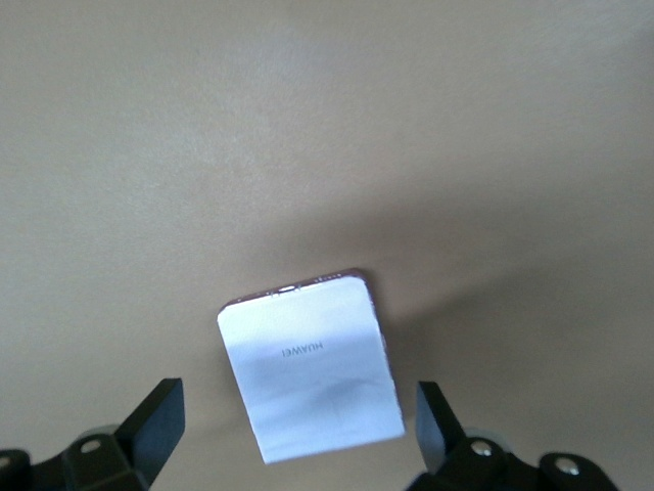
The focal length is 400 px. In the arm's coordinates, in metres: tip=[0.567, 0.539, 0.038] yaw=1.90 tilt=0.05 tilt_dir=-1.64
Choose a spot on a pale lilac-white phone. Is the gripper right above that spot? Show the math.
Pale lilac-white phone: pixel (311, 367)
Spot straight below the gripper: (308, 368)
Gap right in the image ≈ 0.001 m
Gap up in the image ≈ 0.001 m
Image right, in the arm's axes = (cos(yaw), sin(yaw)) = (cos(1.90), sin(1.90)) = (-0.323, 0.946)
Image up, in the arm's axes = (-sin(yaw), cos(yaw)) = (-0.946, -0.323)
Move = gap right * image right + gap up * image up = 0.001 * (-0.323, 0.946) + 0.001 * (-0.946, -0.323) = (-0.001, 0.001) m
Target = tip + move = (0.567, 0.539) + (-0.001, 0.001) = (0.566, 0.540) m
Length of the move = sqrt((-0.001)^2 + 0.001^2) = 0.001 m
Lined up (within 0.02 m)? 0.001 < 0.02, so yes
